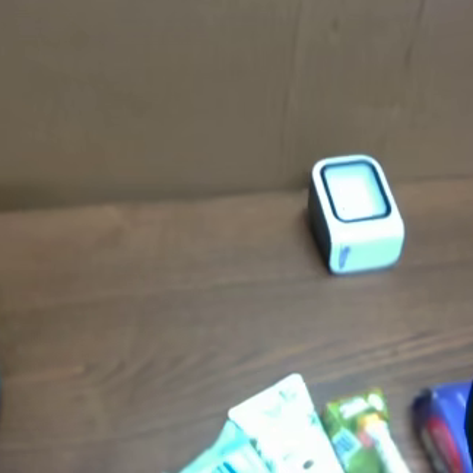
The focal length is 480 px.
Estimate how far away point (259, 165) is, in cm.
67.2
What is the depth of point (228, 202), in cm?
67.6
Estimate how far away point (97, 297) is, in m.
0.56
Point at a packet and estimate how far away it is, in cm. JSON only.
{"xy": [275, 416], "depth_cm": 42.7}
